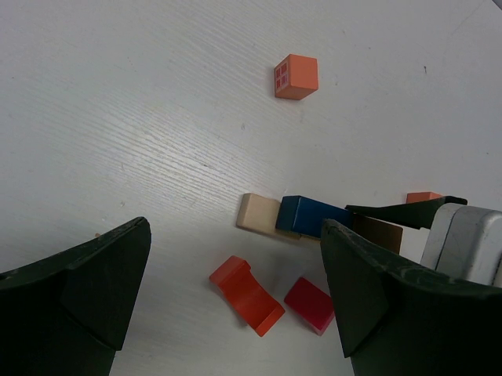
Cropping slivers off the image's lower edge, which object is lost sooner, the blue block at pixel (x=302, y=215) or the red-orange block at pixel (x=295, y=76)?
the blue block
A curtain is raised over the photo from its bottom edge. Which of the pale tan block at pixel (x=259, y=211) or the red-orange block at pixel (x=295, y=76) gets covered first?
the pale tan block
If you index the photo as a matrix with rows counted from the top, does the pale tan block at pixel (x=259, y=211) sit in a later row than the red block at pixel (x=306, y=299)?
no
